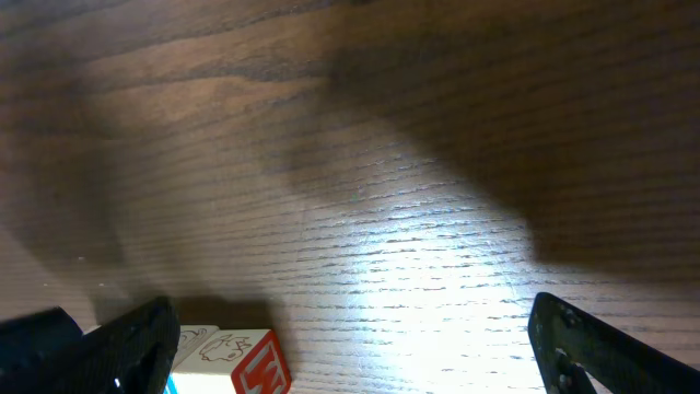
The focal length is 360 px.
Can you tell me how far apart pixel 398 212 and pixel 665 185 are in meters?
0.07

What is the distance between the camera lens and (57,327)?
0.15m

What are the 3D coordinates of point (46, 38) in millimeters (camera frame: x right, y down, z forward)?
(-135, -71, 159)

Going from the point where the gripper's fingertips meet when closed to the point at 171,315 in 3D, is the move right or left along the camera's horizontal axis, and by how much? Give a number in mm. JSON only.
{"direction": "left", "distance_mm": 46}

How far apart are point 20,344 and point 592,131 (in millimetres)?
211

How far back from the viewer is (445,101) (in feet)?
0.35

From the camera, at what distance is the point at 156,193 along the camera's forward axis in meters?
0.16

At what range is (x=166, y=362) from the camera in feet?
0.29

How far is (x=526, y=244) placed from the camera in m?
0.11

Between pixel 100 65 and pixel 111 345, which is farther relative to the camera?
pixel 100 65

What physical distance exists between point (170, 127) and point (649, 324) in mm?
180

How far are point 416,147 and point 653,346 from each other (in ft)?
0.30

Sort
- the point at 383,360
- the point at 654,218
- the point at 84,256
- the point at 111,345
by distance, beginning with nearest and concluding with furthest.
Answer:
the point at 111,345 < the point at 654,218 < the point at 383,360 < the point at 84,256

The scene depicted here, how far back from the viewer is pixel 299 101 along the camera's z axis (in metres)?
0.12

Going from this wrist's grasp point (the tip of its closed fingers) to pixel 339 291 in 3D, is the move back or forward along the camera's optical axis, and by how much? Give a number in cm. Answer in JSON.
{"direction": "forward", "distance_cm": 4.3}

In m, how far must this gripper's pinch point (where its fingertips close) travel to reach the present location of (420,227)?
0.04

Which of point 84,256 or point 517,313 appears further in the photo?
point 84,256

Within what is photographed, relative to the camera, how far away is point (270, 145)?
132 mm

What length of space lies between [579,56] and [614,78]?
0.01m

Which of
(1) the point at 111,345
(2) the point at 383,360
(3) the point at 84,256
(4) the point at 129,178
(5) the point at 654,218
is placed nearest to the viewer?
(1) the point at 111,345

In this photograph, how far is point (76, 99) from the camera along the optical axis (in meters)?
0.16

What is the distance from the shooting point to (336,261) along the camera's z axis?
0.13 meters

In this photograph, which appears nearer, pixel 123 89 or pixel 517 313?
pixel 517 313

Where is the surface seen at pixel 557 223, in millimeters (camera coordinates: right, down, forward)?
(63, 8, 105)

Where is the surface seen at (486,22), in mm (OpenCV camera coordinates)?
(39, -49, 99)

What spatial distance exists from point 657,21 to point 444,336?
11.0 centimetres

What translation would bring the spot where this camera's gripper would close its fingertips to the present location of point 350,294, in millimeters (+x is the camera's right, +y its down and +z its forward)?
(2, 3, 41)
